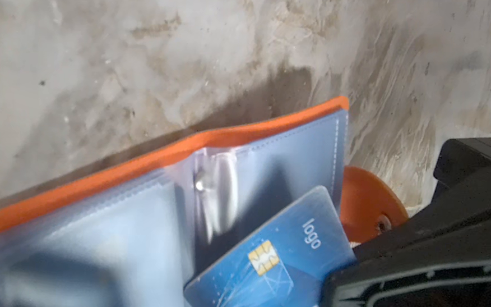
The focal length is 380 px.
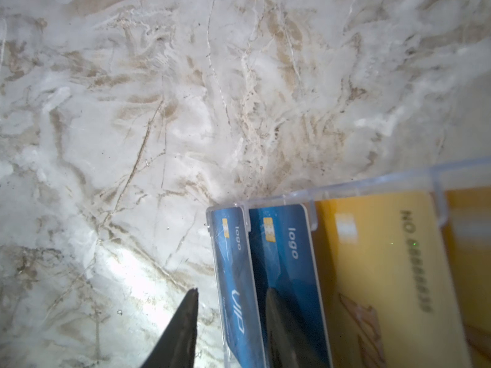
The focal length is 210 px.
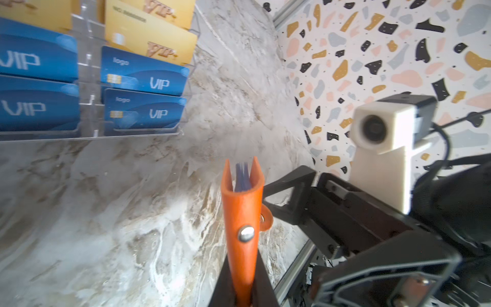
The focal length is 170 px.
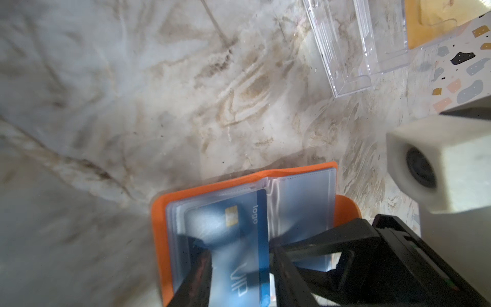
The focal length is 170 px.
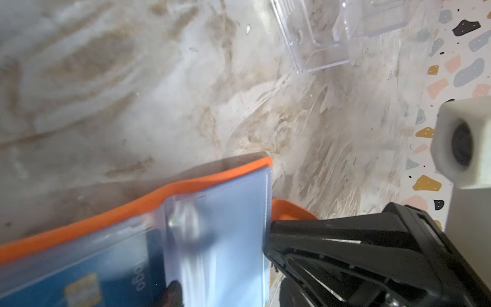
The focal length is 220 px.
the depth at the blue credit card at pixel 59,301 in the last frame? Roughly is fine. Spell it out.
Fifty-eight millimetres
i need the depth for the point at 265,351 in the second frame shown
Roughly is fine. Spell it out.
Ninety-three millimetres
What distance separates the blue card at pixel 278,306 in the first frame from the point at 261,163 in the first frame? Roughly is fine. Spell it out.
Forty-seven millimetres
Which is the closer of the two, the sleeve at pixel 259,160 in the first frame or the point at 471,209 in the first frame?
The sleeve at pixel 259,160 in the first frame
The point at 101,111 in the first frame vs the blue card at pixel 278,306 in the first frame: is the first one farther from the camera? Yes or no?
No
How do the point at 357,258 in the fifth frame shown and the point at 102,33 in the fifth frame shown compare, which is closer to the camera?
The point at 102,33 in the fifth frame shown
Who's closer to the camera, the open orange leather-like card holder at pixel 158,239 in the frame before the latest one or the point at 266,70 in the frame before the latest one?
The open orange leather-like card holder at pixel 158,239 in the frame before the latest one
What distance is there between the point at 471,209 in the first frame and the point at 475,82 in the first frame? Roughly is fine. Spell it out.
Three hundred thirty-seven millimetres
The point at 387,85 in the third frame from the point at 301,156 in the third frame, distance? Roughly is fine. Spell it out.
Three hundred thirty-two millimetres
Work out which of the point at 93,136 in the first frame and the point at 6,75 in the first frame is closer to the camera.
The point at 6,75 in the first frame
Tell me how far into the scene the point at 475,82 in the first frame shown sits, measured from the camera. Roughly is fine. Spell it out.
Four hundred fifty-three millimetres
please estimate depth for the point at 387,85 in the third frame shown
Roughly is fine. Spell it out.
Five hundred thirty-seven millimetres
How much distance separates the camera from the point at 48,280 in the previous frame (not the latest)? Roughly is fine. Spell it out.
Sixty-eight millimetres
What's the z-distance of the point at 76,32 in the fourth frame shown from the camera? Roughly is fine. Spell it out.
Sixty-six millimetres
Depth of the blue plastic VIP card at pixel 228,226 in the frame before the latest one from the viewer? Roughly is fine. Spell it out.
One hundred two millimetres
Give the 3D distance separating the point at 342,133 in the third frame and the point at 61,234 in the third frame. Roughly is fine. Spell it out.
Seven hundred twenty-eight millimetres
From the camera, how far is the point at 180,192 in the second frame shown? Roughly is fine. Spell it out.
One hundred fifty-five millimetres
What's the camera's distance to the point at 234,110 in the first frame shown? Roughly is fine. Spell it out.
One hundred thirty-six millimetres
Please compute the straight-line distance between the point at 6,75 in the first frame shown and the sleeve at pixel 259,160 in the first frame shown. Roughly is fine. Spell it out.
Eighty-three millimetres
